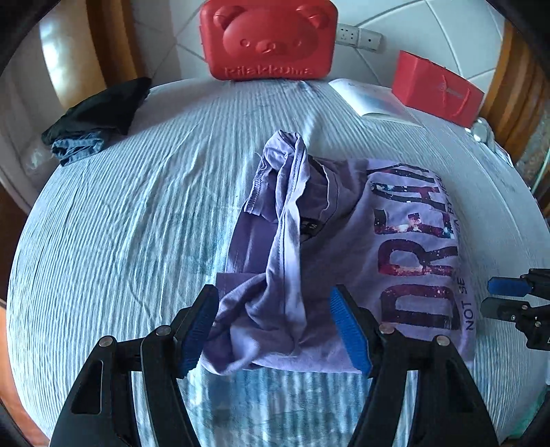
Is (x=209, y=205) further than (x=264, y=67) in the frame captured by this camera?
No

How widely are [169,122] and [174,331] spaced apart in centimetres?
38.3

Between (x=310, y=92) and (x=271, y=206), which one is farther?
(x=310, y=92)

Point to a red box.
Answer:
(437, 88)

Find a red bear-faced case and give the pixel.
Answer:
[268,38]

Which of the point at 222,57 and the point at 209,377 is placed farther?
the point at 222,57

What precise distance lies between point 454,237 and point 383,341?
0.540 ft

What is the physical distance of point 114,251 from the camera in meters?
0.19

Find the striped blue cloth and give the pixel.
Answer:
(113, 224)

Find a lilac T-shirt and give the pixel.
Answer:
(347, 220)

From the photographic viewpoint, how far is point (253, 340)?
4.52 inches

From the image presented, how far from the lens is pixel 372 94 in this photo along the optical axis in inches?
14.52

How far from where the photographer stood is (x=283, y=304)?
12.9 cm

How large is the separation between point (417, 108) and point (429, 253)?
0.49 meters

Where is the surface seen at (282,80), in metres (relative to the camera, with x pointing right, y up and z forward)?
(0.025, 0.371, 0.416)

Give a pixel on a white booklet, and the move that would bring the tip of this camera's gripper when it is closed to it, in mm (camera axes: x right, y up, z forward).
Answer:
[371,100], offset (209, 317, 215)

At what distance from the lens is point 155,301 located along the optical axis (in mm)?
162

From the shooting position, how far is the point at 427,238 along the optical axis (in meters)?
0.16

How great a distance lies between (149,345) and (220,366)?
0.07m

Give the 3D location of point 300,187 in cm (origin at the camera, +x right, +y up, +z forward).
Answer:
(2.2, 3.7, 16.7)

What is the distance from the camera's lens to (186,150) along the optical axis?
270mm

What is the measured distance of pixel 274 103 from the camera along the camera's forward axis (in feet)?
1.12
